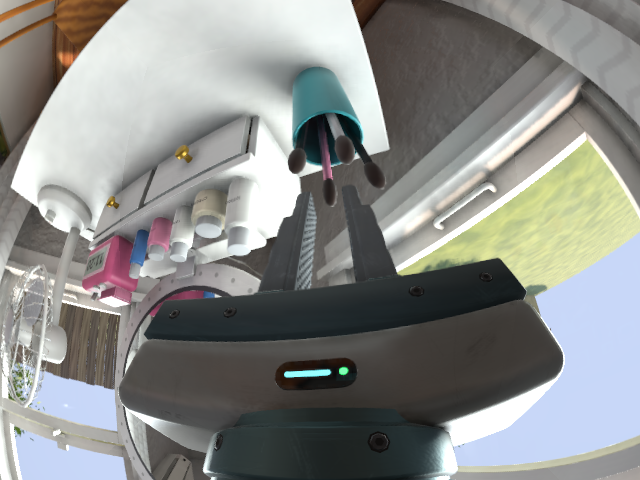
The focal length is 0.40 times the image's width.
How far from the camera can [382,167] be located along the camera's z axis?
565 millimetres

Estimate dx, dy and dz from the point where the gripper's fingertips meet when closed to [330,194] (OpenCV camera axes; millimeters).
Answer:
(3, -12, 34)

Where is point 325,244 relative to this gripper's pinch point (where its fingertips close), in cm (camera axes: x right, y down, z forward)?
(0.9, 4.4, 52.2)

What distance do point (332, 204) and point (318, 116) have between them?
124mm

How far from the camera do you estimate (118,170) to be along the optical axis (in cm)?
35.7

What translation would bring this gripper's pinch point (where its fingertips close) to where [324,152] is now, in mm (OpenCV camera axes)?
(-2, -63, 56)

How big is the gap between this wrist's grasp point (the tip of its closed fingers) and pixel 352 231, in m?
0.079

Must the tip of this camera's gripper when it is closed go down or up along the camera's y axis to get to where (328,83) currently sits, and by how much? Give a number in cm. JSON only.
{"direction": "up", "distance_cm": 14.2}

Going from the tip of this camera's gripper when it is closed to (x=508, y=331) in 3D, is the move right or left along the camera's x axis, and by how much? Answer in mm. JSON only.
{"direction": "right", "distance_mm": 40}

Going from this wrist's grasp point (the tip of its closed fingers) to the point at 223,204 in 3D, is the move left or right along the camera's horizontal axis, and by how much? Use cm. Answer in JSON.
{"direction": "left", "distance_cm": 12.6}

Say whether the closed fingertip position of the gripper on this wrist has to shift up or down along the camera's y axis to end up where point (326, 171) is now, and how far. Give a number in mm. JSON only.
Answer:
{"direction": "up", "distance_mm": 39}

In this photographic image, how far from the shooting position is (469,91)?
1.198 ft

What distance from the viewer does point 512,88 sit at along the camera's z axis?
274 mm

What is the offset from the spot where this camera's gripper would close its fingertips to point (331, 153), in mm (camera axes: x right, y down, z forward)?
(6, -66, 70)

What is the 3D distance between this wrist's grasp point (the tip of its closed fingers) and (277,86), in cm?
20.5

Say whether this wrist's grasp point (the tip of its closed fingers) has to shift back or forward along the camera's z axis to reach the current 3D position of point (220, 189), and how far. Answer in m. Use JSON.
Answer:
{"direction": "forward", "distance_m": 0.095}

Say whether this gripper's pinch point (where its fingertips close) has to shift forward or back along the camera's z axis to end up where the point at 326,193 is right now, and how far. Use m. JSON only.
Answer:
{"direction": "forward", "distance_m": 0.035}

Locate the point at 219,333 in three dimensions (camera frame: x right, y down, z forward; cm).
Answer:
(-3.0, 2.8, 6.9)
